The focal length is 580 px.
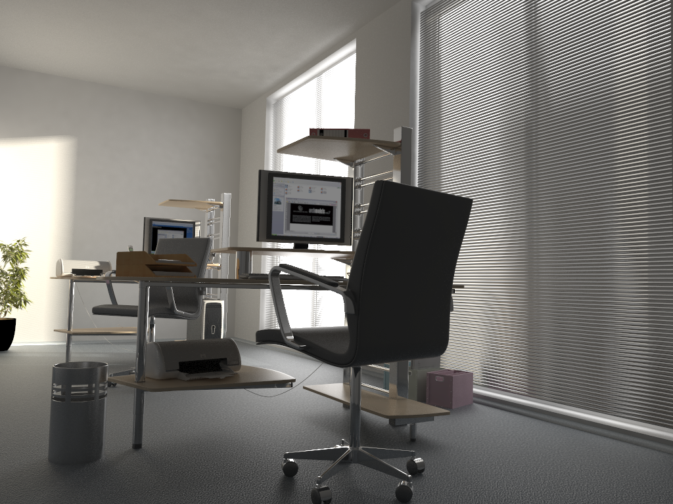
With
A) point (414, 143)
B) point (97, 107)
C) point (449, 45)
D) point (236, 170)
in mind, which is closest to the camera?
point (449, 45)

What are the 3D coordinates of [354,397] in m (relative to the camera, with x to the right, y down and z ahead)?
(0.07, 0.53, 2.14)

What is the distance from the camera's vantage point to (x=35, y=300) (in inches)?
249

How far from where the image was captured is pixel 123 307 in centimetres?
383

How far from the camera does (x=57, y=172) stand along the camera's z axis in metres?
6.48

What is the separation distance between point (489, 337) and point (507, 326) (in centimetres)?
17

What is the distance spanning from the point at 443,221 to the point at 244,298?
5451 millimetres

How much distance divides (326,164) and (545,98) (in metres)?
2.66

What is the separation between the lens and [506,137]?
367 centimetres

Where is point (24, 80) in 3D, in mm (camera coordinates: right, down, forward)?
(-3399, -1873, 6353)

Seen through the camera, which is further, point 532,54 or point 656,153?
point 532,54

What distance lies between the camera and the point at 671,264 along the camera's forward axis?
8.97ft

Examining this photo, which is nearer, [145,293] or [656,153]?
[145,293]

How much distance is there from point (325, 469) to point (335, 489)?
0.22 metres

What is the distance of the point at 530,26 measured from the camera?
3.56m

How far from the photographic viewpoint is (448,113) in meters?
4.18

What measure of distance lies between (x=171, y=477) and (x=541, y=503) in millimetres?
1302

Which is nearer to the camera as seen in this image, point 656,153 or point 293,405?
point 656,153

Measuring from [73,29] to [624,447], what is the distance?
17.8ft

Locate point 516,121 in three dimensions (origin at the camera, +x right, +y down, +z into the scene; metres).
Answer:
(1.11, -0.81, 3.61)

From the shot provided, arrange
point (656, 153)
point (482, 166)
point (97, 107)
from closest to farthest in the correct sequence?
point (656, 153) < point (482, 166) < point (97, 107)

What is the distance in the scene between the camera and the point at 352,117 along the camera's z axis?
211 inches

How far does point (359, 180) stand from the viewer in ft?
11.4
